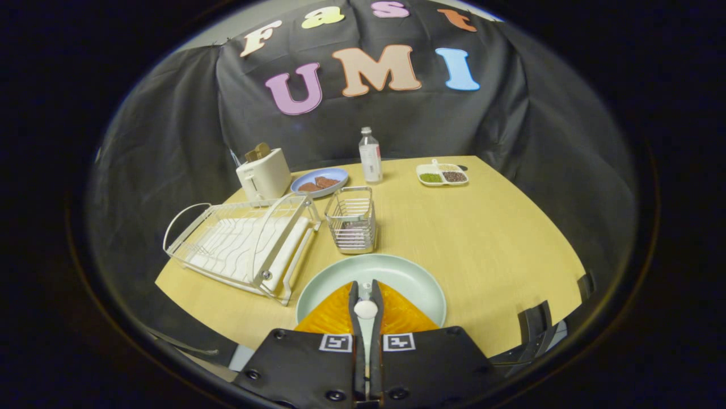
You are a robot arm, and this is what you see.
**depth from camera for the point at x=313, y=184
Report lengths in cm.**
63.4

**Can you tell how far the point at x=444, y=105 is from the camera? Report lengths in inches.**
25.4

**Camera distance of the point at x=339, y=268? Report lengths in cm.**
29.0

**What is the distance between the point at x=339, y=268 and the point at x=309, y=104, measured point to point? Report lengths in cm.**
83.1

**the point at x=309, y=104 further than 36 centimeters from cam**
yes

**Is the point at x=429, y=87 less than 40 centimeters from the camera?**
no

